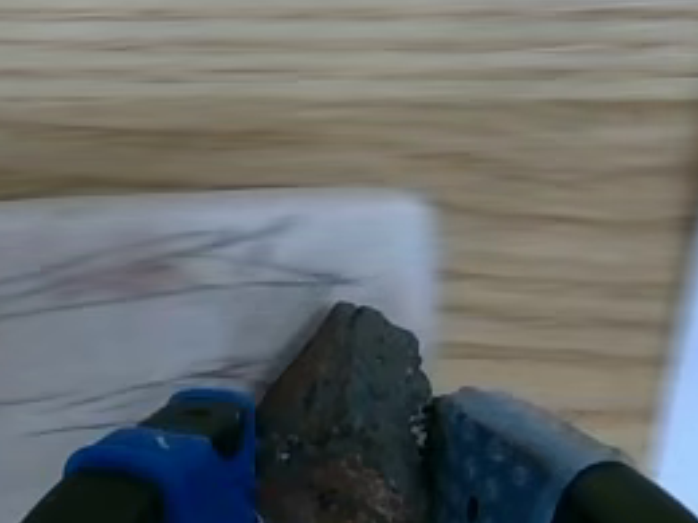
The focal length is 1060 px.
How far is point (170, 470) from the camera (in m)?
0.112
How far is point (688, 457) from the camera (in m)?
0.131
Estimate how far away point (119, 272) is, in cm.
10.9
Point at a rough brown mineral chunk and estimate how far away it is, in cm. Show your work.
Position in the image: (339, 494)
Endpoints: (257, 450), (421, 454)
Apparent size = sqrt((421 - 257)^2 + (454 - 450)^2) = 164 px
Real size ≈ 2.0 cm
Depth = focal length * real size / apparent size = 1060 * 2.0 / 164 = 12.9 cm
